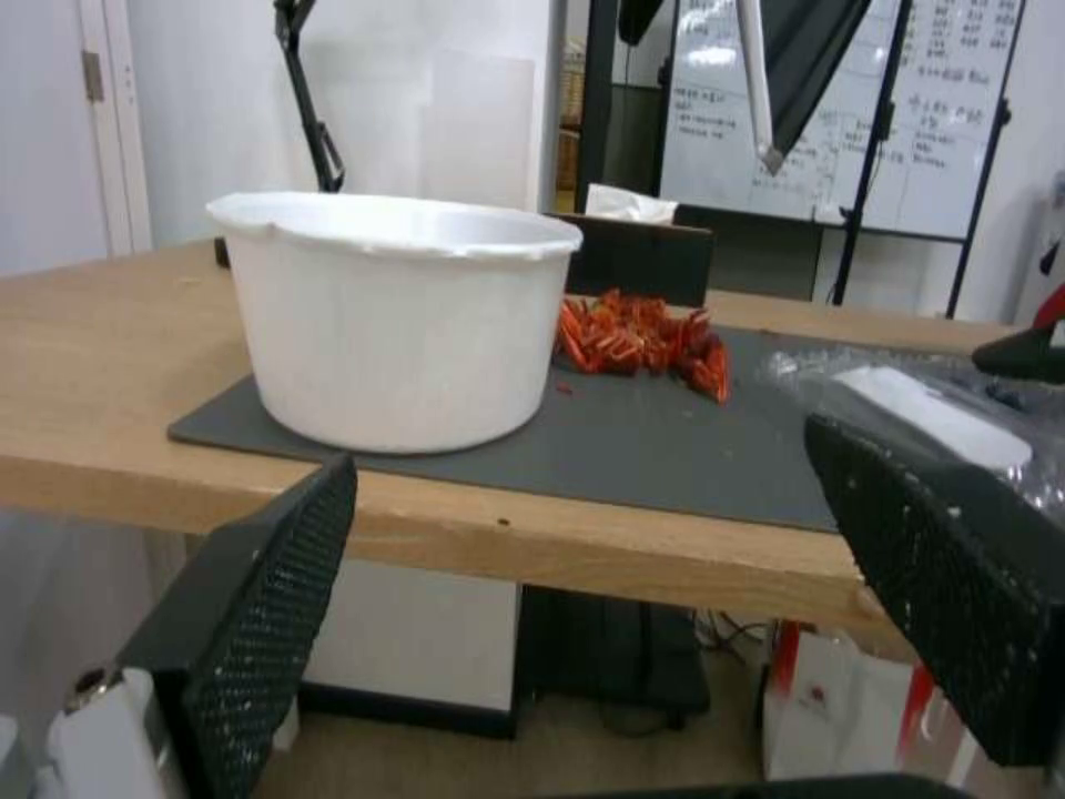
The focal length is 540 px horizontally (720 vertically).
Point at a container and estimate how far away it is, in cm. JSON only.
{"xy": [401, 317], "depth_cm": 26.3}
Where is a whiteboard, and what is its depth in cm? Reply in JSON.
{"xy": [960, 40], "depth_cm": 224.5}
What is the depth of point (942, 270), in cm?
270.8
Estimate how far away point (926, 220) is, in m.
2.441
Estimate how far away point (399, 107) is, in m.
0.840
